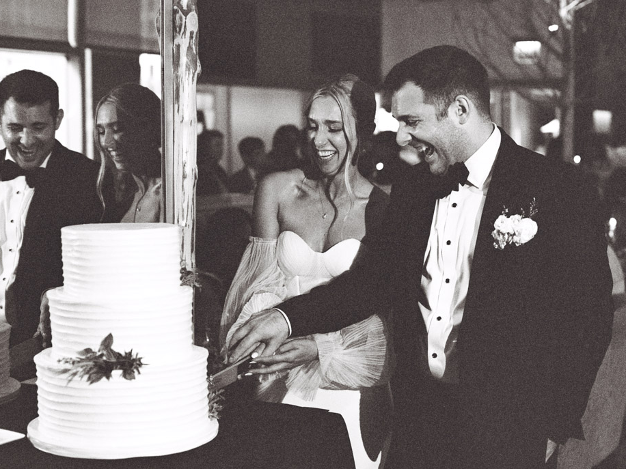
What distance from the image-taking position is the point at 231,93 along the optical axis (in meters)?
3.04

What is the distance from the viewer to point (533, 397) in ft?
7.73

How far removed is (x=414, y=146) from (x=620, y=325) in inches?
37.3

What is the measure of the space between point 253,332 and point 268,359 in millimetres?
160

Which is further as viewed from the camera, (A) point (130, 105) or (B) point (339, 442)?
(A) point (130, 105)

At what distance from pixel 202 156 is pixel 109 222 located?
1.45 ft

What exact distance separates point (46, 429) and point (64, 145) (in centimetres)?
149

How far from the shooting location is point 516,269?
229 cm

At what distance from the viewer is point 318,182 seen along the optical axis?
286 cm

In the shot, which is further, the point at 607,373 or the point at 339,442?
the point at 607,373

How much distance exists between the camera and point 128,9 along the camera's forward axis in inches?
117

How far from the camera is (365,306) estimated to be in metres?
2.80

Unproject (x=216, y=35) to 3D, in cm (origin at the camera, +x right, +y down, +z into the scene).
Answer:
(-38, -78, 303)

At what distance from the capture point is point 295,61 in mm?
2962

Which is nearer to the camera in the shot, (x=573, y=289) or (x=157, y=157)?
(x=573, y=289)

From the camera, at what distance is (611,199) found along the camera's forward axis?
2849 millimetres

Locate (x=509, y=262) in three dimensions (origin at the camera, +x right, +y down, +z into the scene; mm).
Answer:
(577, 82, 2277)

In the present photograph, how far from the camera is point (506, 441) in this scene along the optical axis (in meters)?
2.39

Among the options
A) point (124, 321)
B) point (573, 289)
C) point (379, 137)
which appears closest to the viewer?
point (124, 321)

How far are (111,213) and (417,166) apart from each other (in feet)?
3.90

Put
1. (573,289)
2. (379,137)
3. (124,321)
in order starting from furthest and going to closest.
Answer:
(379,137) → (573,289) → (124,321)

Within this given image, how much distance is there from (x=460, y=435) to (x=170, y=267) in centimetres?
127

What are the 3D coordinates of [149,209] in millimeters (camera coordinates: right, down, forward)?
(-624, -94, 2964)
